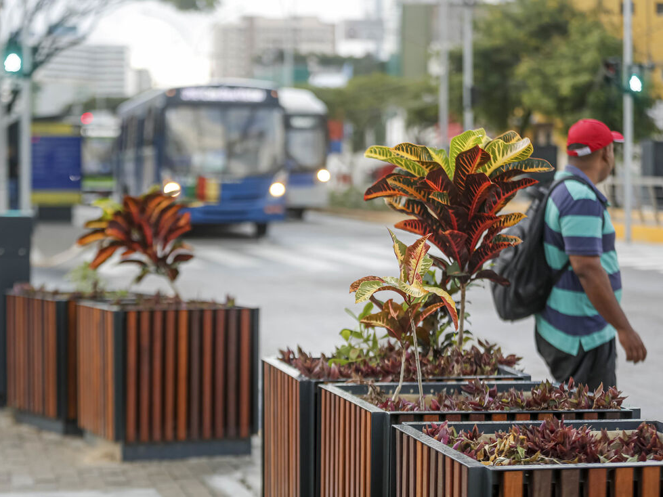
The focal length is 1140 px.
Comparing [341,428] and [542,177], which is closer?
[341,428]

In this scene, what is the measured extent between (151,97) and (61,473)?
830 inches

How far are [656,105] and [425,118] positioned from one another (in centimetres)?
1516

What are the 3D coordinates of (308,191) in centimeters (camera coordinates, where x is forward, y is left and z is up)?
(3164, 64, 159)

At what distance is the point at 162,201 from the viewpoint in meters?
6.47

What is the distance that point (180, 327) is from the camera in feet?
19.9

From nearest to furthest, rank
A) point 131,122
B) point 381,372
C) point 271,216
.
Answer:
point 381,372 < point 271,216 < point 131,122

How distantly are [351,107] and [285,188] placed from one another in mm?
39237

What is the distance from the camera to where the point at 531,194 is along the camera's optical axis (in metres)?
5.00

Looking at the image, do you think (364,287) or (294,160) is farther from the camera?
(294,160)

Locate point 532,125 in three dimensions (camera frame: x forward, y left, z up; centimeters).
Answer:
(4351, -767, 469)

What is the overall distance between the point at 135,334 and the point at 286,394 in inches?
86.2

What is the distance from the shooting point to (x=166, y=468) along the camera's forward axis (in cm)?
598

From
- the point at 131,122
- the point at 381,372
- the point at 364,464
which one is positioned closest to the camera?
the point at 364,464

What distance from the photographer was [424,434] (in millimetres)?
3028

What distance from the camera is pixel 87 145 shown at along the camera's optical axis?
174 ft

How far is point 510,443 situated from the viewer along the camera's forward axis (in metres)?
2.87

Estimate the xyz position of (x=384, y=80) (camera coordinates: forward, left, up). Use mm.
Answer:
(62750, -2908, 9267)

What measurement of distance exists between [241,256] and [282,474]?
16.1 metres

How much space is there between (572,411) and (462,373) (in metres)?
0.75

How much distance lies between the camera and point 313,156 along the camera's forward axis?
1252 inches

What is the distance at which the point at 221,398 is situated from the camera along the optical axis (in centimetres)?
611

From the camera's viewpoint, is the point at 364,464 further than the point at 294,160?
No
